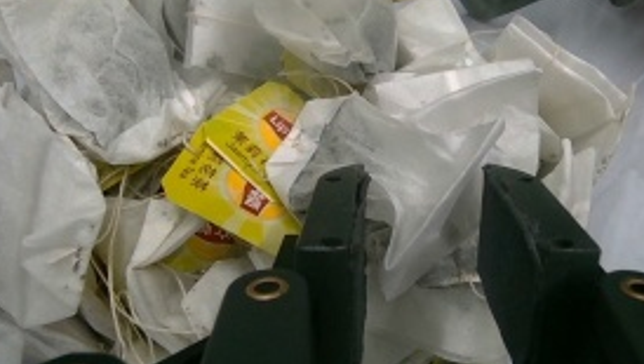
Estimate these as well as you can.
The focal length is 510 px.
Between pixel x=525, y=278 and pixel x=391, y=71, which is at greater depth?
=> Pixel x=391, y=71 is the farther one.
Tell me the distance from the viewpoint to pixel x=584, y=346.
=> About 7.1 cm from the camera.
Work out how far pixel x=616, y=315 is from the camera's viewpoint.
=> Roughly 6.1 cm.
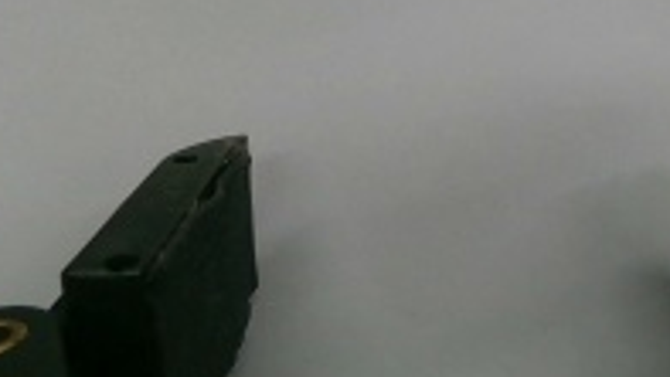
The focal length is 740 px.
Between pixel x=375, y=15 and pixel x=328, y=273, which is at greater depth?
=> Pixel x=375, y=15 is the farther one.
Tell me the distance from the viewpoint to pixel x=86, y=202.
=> About 11.7 cm from the camera.
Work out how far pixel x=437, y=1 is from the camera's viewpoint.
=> Roughly 13.1 cm.
